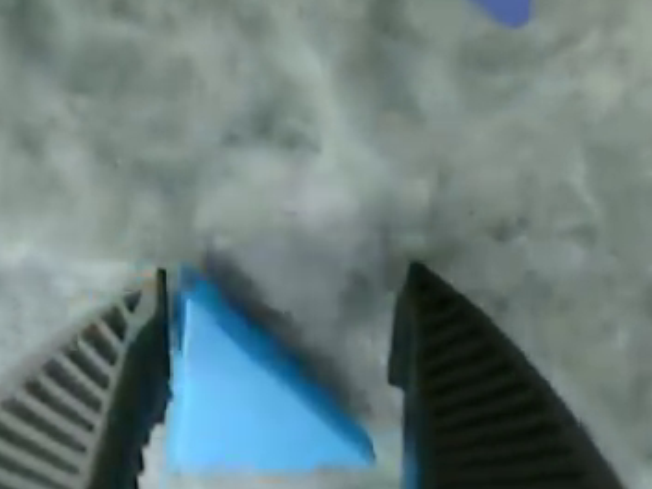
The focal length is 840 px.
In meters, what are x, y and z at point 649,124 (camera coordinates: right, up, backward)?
(0.040, 0.015, -0.110)

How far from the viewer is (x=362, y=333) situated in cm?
12.3

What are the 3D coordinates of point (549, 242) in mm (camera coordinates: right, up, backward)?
(30, 0, -118)

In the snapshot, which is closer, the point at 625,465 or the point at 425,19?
the point at 425,19

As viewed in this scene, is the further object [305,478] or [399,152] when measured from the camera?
[305,478]

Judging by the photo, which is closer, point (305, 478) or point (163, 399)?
point (163, 399)

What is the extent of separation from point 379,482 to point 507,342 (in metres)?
0.044

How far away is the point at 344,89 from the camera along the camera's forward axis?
3.99 inches

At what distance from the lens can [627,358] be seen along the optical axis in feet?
0.429

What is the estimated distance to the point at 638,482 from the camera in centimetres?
14.6

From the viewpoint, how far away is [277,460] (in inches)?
4.90

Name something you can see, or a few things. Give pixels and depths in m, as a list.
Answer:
- small light blue triangle [248,397]: 0.117 m

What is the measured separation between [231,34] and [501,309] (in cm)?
5.6

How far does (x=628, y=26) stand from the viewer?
0.334ft

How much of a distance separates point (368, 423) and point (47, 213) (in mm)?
59

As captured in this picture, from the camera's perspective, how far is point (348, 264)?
0.116m

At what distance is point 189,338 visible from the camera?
4.36 inches

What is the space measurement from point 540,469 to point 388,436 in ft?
0.153
